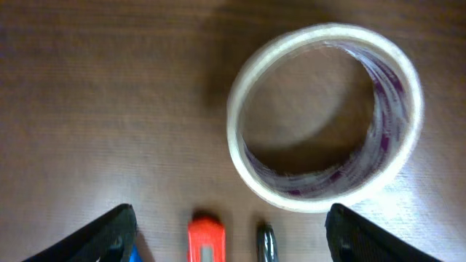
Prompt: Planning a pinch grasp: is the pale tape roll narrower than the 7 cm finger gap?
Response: No.

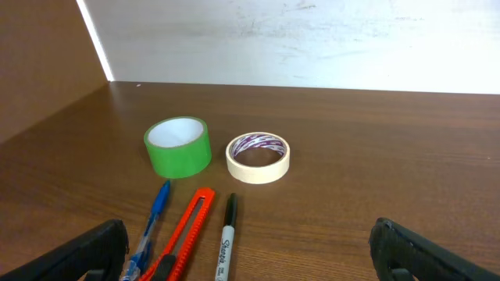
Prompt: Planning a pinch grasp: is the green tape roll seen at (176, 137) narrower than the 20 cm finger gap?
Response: Yes.

